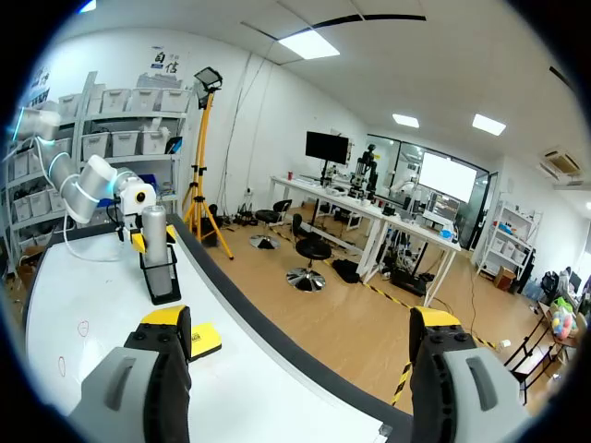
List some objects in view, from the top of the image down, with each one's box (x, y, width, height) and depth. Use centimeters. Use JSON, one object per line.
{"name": "white storage bin", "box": [161, 89, 28, 24], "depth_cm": 125.4}
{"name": "yellow tripod", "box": [182, 91, 52, 168], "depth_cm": 185.7}
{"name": "black monitor", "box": [306, 131, 42, 33], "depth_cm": 229.4}
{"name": "white storage bin", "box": [142, 131, 26, 24], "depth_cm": 128.7}
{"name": "white screen", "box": [419, 152, 57, 50], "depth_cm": 153.9}
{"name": "white desk", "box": [267, 176, 116, 100], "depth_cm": 172.3}
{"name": "black stool", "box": [249, 199, 43, 50], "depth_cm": 234.1}
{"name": "black stool", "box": [286, 214, 46, 78], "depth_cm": 165.1}
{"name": "white desk", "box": [363, 216, 98, 90], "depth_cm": 126.2}

